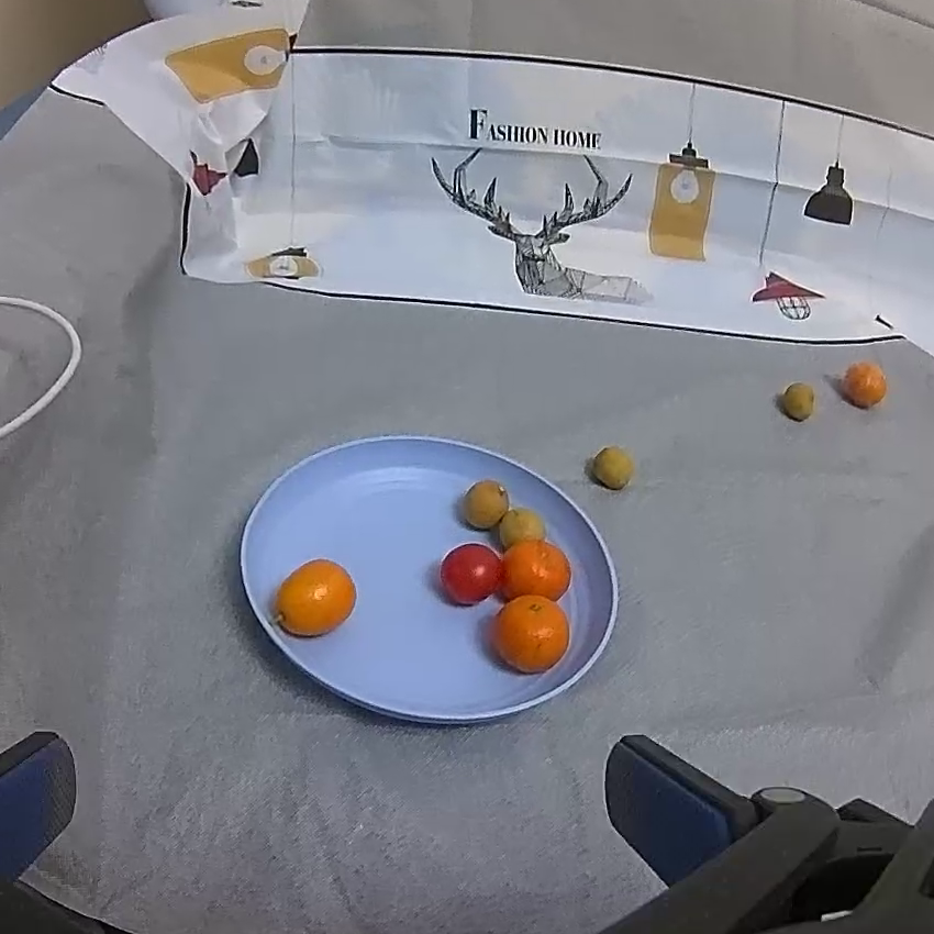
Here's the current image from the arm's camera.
To guide a person at the camera from the tomato located at (x=469, y=576) to the yellow fruit located at (x=317, y=596), do I say go left or right? Left.
To centre the yellow fruit located at (x=317, y=596) in a zoomed-in view, which direction should the view window pan, right or left? Left.
If only a small patch of counter is free, is the blue plate located at (x=371, y=507) the better one to put there rather than the yellow fruit located at (x=317, y=596)? No.
Is a small cleared corner of the counter enough for the yellow fruit located at (x=317, y=596) if it's enough for the blue plate located at (x=371, y=507)? Yes.
